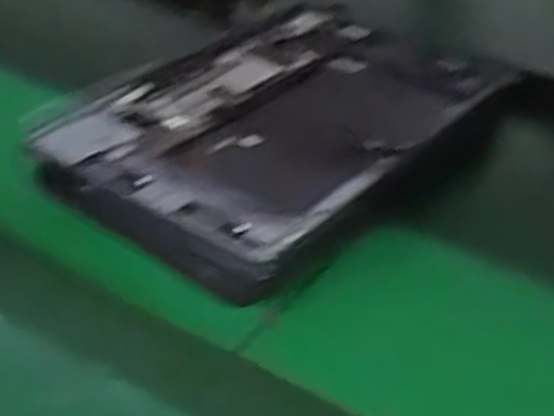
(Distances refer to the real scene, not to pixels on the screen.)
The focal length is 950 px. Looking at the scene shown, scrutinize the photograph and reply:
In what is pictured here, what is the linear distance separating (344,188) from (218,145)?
80 millimetres

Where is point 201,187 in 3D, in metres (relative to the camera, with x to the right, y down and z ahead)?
(-0.039, -0.010, 0.487)

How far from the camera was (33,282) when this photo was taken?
44.2 centimetres

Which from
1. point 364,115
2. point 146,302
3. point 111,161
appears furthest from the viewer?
point 364,115

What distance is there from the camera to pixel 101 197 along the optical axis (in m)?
0.478

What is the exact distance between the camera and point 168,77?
0.579 m

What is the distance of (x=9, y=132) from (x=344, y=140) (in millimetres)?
184

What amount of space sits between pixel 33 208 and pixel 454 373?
0.225 meters

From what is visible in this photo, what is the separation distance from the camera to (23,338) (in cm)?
41.2

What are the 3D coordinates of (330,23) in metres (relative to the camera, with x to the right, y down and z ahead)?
(0.037, -0.127, 0.663)

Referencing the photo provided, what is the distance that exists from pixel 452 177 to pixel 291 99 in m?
0.106

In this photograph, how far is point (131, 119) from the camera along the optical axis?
1.757 feet

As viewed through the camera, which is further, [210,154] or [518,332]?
[210,154]

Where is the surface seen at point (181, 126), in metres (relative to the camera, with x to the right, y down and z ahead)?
(-0.054, -0.046, 0.534)

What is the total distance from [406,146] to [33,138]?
7.90 inches

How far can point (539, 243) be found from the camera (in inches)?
24.67

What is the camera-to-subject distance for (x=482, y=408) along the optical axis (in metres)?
0.437

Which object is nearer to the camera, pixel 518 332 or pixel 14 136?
pixel 518 332

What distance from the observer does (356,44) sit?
0.628 m

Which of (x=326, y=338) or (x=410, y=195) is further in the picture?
(x=410, y=195)

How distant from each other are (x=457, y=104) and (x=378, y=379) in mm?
205

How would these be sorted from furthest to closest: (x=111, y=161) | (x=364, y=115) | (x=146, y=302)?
(x=364, y=115) → (x=111, y=161) → (x=146, y=302)

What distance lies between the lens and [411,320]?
1.458 ft
